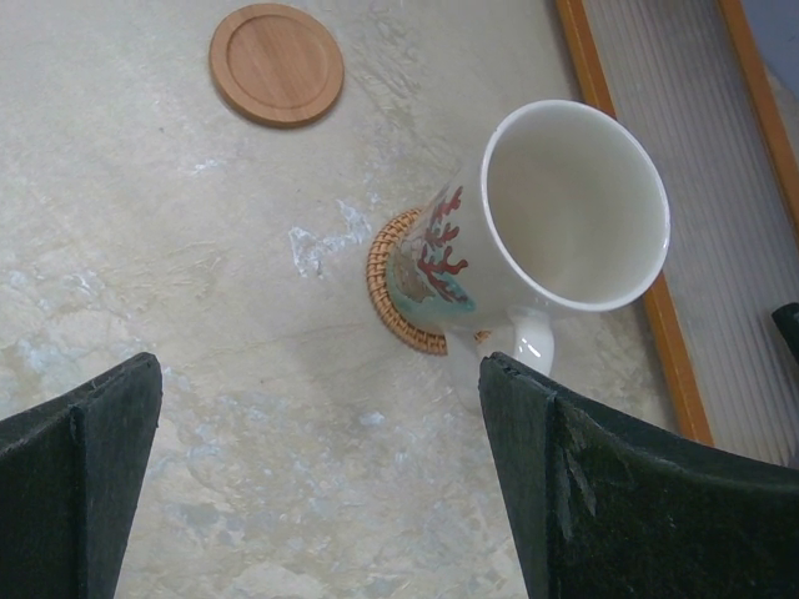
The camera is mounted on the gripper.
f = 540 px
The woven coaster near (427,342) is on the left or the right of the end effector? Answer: Easy: right.
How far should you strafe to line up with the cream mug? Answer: My estimate is 12cm to the right.
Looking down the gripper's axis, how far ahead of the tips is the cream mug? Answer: Roughly 14cm.
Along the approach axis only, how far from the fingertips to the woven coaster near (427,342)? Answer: About 12cm along the axis.
